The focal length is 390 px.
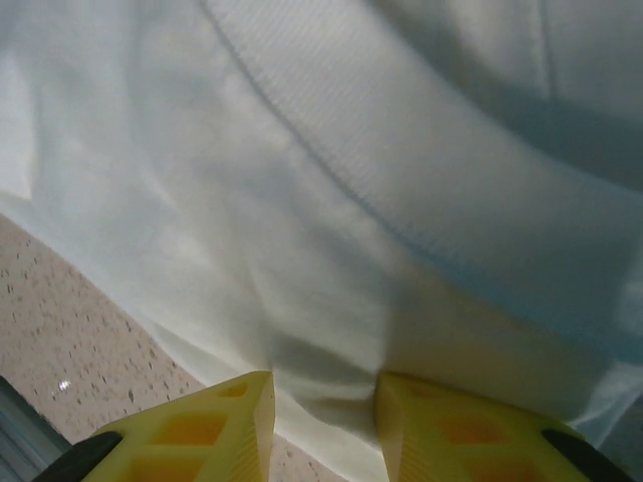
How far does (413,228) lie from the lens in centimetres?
8.0

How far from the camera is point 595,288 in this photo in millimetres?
69

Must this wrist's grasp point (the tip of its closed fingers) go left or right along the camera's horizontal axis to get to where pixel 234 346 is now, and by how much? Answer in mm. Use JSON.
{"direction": "left", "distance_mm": 27}

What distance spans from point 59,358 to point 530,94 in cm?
21.7

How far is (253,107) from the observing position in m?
0.088

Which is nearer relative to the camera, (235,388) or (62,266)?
(235,388)

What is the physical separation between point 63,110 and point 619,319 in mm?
154

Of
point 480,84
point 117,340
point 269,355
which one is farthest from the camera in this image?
point 117,340

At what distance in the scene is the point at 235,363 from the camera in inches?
4.63

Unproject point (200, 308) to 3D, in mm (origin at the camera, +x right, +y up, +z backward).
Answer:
(-36, -19, -116)

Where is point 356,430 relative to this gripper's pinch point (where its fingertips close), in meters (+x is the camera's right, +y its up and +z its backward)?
(0.007, -0.012, -0.006)

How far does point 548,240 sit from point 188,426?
74 millimetres

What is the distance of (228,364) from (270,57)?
87mm

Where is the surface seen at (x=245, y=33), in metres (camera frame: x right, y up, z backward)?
(-0.017, 0.045, -0.083)

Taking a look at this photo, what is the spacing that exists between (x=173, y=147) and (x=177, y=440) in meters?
0.071

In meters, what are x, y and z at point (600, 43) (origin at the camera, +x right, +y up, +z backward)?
(0.044, 0.032, -0.062)

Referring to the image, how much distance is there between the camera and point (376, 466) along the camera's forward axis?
0.100 meters

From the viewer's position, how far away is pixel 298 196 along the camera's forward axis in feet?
0.290

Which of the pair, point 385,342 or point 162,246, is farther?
point 162,246

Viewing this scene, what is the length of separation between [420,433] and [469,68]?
6.5 centimetres

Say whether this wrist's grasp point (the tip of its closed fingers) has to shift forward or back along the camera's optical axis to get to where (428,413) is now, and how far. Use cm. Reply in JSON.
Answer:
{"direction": "back", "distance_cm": 2.3}

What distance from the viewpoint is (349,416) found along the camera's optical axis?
0.099m

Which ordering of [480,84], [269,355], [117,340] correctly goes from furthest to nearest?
1. [117,340]
2. [269,355]
3. [480,84]

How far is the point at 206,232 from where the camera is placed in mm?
108

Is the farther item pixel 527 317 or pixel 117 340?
pixel 117 340

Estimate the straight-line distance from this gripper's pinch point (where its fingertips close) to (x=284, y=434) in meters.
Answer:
0.033

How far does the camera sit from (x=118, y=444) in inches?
2.42
